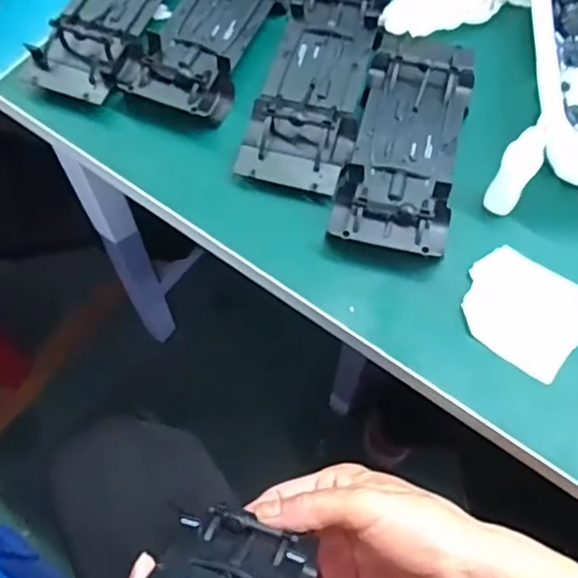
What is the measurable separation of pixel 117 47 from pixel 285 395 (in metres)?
0.758

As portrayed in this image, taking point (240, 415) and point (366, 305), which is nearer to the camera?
point (366, 305)

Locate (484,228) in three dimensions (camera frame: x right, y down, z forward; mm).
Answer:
(133, -41, 422)

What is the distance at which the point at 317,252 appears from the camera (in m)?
0.418

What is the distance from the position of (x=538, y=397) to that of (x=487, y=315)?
5.8 centimetres

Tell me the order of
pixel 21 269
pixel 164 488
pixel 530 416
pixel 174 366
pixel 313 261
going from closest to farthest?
pixel 530 416 → pixel 313 261 → pixel 164 488 → pixel 21 269 → pixel 174 366

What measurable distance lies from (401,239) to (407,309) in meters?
0.045

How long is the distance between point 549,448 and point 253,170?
0.260 metres

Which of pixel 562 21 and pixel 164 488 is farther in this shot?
pixel 164 488

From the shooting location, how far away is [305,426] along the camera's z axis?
1102 mm

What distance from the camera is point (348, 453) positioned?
106.2 centimetres

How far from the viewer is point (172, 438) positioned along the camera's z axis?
546 mm

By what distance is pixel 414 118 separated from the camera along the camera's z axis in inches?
17.33

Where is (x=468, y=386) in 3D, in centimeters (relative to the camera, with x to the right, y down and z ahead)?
(11.0, 6.0, 37.6)

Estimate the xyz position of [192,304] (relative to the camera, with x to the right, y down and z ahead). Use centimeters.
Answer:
(-18.1, 2.9, 114.9)

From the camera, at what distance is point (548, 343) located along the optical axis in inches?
15.12

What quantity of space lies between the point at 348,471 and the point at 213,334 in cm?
79.8

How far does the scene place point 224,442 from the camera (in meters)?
1.171

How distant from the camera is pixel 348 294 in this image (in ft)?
1.320

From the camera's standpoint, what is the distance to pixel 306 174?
427 millimetres

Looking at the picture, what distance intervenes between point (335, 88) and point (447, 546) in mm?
315

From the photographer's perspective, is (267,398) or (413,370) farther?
(267,398)

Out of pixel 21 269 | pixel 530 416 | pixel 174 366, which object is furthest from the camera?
pixel 174 366
